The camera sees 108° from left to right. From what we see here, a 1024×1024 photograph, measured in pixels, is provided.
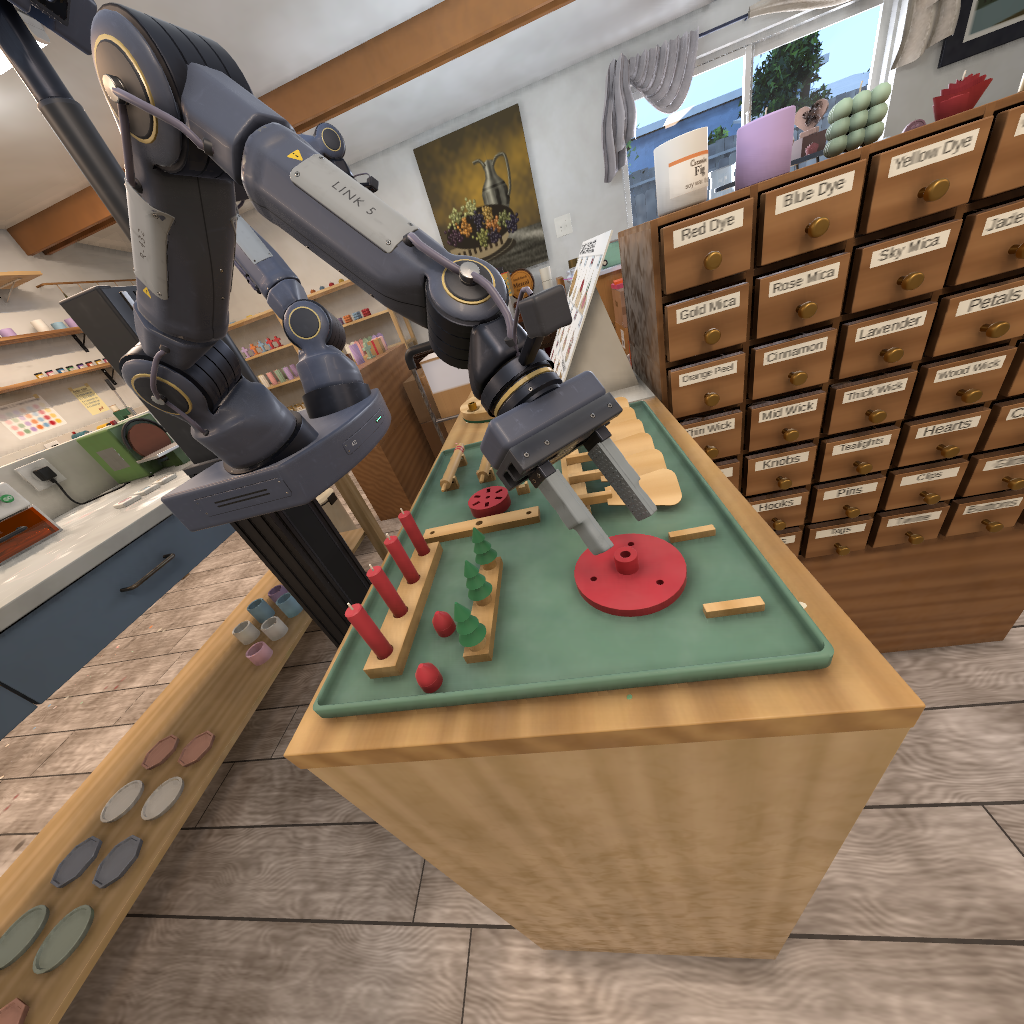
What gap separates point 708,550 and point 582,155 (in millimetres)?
3889

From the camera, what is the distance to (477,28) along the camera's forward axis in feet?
6.386

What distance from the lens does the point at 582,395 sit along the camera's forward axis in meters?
0.304

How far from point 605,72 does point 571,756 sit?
4191mm

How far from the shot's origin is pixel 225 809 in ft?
3.829

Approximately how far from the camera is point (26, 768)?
1556 mm

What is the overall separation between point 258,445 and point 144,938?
1.362 m

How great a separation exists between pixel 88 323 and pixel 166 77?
1.978 feet

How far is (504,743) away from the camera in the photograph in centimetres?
25.8

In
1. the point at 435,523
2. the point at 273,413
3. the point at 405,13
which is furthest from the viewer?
the point at 405,13

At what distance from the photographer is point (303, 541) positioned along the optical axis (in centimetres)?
93.8

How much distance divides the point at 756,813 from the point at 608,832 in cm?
13.0

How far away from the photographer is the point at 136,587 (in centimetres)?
86.9

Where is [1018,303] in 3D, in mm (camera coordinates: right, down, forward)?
(735, -303, 535)

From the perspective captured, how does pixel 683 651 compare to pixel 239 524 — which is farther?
pixel 239 524

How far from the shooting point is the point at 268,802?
1147 millimetres

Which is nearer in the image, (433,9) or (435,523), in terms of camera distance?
(435,523)

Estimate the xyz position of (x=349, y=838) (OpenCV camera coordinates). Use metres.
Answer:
(-0.442, 0.888, 1.003)

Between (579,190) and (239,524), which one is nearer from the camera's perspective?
(239,524)

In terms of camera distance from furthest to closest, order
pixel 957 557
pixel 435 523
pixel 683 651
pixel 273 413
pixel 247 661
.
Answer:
pixel 247 661
pixel 957 557
pixel 273 413
pixel 435 523
pixel 683 651

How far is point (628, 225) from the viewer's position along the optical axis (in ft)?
10.540

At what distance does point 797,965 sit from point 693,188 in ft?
4.267

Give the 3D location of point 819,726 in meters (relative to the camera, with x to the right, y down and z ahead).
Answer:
(0.185, 0.129, 0.222)
